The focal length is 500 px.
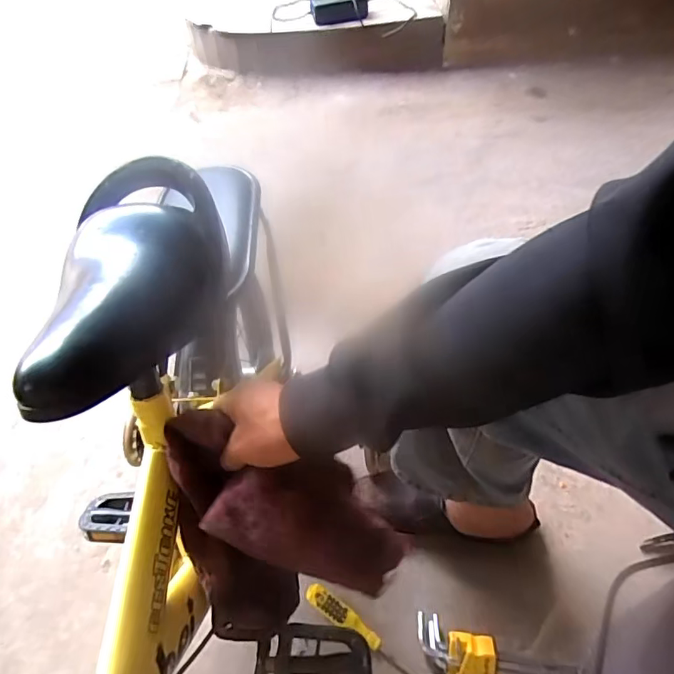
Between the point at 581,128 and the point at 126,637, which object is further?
the point at 581,128

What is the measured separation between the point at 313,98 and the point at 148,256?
1782 mm

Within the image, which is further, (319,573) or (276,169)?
(276,169)

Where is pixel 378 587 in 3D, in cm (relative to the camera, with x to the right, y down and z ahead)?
(3.4, 20.5, 41.2)

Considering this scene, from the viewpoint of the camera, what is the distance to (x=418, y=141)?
1.618m

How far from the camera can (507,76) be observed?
1.887m

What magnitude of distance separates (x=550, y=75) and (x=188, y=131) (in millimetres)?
1387

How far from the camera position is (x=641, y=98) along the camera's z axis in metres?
1.800

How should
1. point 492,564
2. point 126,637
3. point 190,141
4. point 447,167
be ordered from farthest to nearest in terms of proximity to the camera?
point 190,141, point 447,167, point 492,564, point 126,637

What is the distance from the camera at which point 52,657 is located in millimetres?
640

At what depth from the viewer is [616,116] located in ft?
5.674

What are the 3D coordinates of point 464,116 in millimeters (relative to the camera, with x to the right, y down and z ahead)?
(444, -771, 1740)

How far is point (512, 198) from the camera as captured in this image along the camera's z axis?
4.347 ft

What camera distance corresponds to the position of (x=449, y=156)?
153.9cm

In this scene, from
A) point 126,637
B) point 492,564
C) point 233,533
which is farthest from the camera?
point 492,564

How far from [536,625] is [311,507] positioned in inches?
17.51

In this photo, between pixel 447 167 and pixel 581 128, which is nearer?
pixel 447 167

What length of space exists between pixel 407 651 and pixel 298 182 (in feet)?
3.800

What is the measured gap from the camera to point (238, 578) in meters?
0.448

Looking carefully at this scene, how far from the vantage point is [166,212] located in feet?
1.219

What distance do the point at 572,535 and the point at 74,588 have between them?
71.7 centimetres

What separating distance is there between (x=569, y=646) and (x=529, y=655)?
50 millimetres

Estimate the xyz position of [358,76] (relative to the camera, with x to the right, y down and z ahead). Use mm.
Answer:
(79, -999, 1883)
